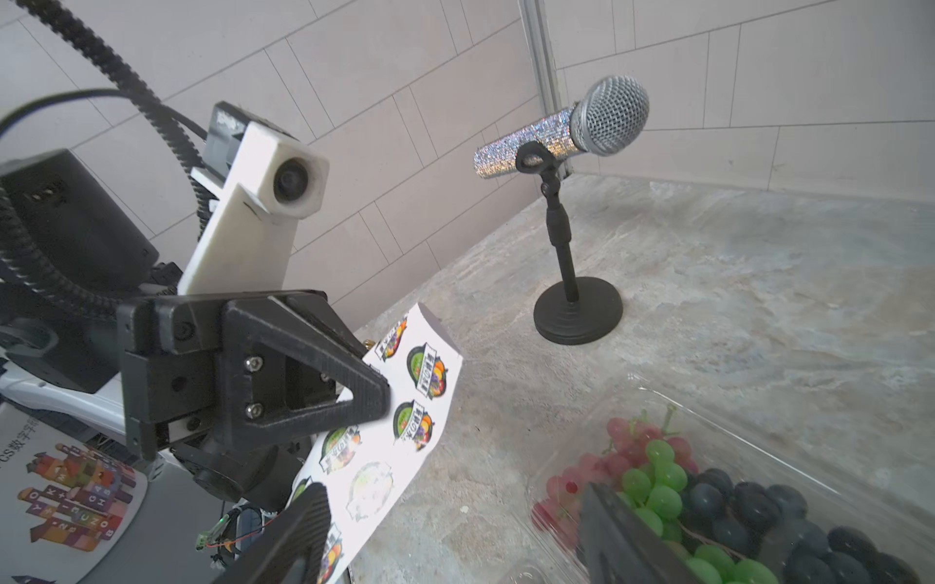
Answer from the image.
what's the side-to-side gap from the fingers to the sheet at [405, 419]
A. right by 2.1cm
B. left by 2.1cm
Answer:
B.
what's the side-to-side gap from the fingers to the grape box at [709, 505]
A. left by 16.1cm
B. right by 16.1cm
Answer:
B.
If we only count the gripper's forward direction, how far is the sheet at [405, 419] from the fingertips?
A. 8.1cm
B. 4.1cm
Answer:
B.
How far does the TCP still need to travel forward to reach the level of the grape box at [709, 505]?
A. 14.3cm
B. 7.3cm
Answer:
B.
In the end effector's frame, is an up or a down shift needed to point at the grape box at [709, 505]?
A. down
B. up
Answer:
A.
